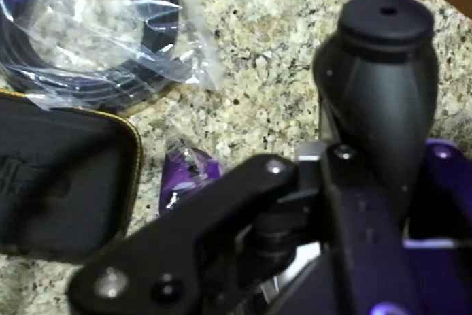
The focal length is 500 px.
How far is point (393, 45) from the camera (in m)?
0.118
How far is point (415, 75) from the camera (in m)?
0.121
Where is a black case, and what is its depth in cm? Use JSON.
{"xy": [27, 170], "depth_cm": 32.7}
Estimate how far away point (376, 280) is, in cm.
7.6
